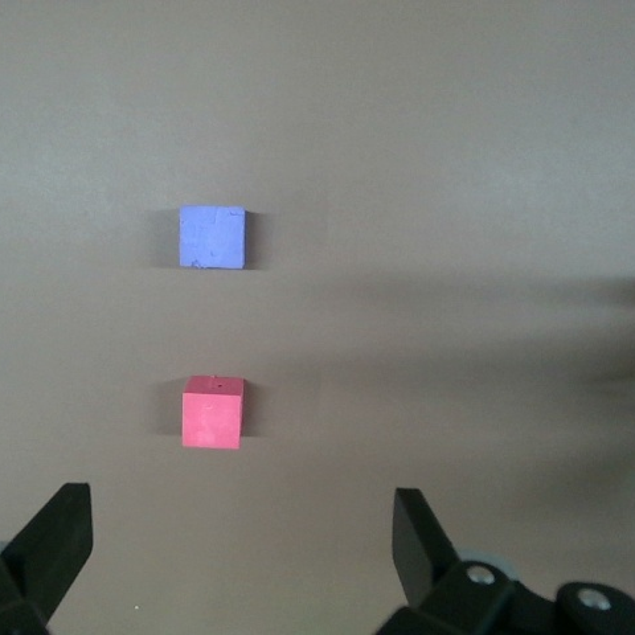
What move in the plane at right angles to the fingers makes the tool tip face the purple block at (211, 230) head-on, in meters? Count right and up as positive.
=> [-0.052, 0.122]
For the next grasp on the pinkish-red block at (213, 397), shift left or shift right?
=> left
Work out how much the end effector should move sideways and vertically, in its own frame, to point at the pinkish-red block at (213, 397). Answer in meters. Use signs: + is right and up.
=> [-0.053, -0.045]
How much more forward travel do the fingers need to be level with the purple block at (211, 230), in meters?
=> 0.343
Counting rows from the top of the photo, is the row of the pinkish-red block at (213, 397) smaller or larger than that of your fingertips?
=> smaller
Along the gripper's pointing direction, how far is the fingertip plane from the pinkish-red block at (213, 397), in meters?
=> 0.358
